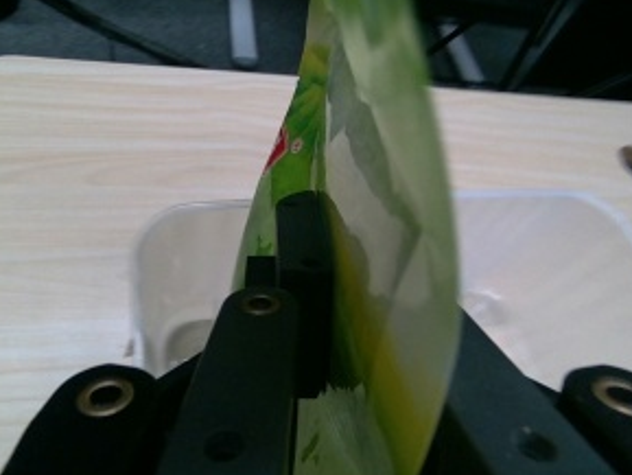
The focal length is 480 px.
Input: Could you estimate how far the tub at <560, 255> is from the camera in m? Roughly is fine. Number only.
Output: 0.27
